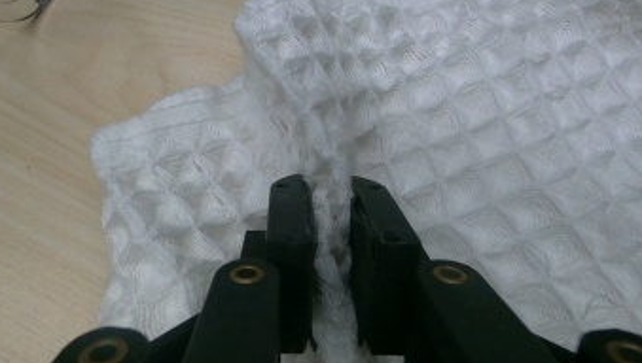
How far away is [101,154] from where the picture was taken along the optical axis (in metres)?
0.104

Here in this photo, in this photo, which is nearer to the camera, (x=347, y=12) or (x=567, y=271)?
(x=567, y=271)

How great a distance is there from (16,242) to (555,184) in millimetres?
150

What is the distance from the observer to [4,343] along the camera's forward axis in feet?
0.352

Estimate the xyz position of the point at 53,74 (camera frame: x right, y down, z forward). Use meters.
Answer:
(-0.094, -0.038, 0.137)

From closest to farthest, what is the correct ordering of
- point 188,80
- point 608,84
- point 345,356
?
point 345,356, point 608,84, point 188,80

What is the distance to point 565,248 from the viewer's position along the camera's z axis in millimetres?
96

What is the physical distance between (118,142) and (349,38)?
7.0 cm

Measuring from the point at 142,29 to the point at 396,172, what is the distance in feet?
0.346

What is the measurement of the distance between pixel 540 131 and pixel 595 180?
0.055 ft

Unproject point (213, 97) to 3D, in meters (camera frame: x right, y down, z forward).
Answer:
(-0.030, -0.024, 0.114)

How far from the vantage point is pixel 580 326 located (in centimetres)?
9.1

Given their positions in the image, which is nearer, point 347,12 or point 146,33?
point 347,12

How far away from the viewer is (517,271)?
0.308 ft

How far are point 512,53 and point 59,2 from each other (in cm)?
15.8

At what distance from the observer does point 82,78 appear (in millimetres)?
136

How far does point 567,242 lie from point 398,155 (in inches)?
1.66

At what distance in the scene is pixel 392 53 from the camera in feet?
0.387

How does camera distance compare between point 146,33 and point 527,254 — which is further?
point 146,33

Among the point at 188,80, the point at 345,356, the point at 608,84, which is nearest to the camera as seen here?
the point at 345,356

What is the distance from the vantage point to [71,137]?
0.422 ft

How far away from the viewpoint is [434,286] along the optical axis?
6.6 cm

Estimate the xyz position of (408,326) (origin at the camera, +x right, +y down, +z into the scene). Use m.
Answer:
(0.015, 0.026, 0.074)
